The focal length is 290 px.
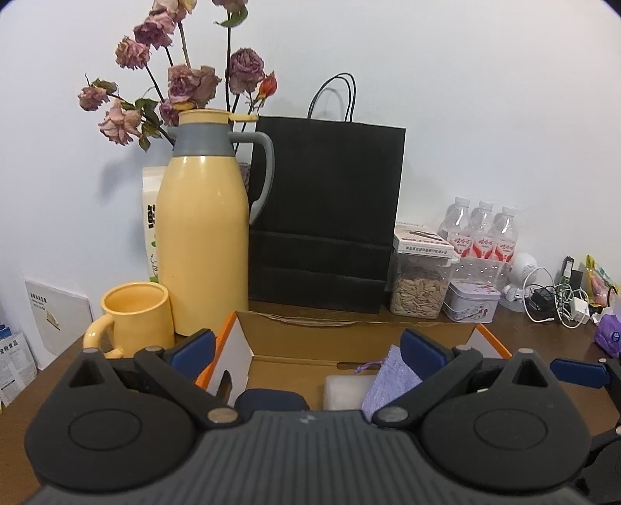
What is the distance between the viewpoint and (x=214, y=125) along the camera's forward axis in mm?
334

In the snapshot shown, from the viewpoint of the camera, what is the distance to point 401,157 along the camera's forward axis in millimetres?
432

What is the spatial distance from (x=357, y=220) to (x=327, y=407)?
1.024ft

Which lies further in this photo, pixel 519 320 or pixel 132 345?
pixel 519 320

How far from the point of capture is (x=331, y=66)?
49.3cm

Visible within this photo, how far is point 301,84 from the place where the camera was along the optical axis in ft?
1.672

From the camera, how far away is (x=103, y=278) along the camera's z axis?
26.79 inches

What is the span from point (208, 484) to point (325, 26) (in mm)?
677

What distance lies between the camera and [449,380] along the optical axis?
72mm

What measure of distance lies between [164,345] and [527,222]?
782mm

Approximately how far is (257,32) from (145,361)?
2.136 ft

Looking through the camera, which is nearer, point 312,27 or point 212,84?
point 212,84

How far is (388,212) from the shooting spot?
0.463m

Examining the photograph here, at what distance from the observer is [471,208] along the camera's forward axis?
1.836 feet

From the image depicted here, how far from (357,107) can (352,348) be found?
45.1 centimetres

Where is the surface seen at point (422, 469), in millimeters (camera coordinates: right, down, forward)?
(21, 39, 41)

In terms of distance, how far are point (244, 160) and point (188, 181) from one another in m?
0.241

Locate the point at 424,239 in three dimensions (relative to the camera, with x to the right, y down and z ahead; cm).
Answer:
(19.5, -3.4, 45.8)

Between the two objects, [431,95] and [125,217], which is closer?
[431,95]

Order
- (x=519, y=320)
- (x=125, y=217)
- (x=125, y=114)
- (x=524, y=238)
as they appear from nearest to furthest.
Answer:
(x=125, y=114) → (x=519, y=320) → (x=524, y=238) → (x=125, y=217)

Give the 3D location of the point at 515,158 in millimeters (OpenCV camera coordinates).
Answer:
(478, -232, 513)

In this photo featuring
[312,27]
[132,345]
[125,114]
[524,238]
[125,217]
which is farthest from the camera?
[125,217]

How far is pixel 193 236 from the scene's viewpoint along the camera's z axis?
0.345 meters
